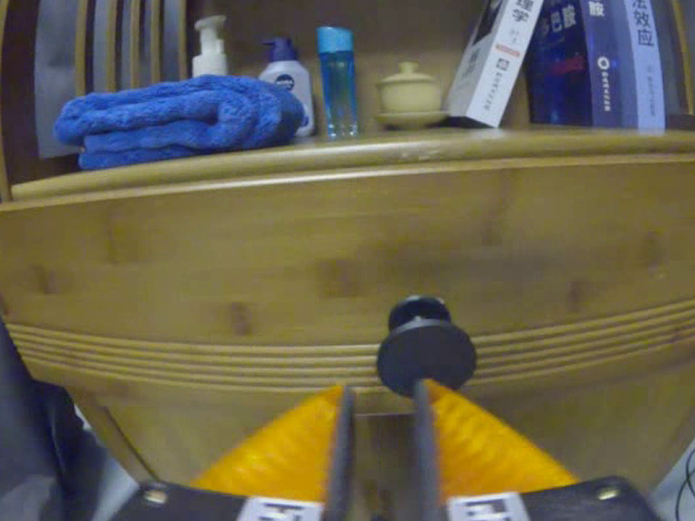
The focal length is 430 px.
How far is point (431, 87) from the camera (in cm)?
43.2
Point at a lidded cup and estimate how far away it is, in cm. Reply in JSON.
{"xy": [410, 94], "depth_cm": 42.9}
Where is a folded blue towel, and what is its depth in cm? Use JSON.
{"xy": [178, 119], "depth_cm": 25.3}
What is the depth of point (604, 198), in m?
0.204
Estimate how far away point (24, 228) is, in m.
0.200
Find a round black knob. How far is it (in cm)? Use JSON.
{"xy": [426, 347], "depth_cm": 15.1}
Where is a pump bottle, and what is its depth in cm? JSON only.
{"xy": [211, 48], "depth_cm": 44.2}
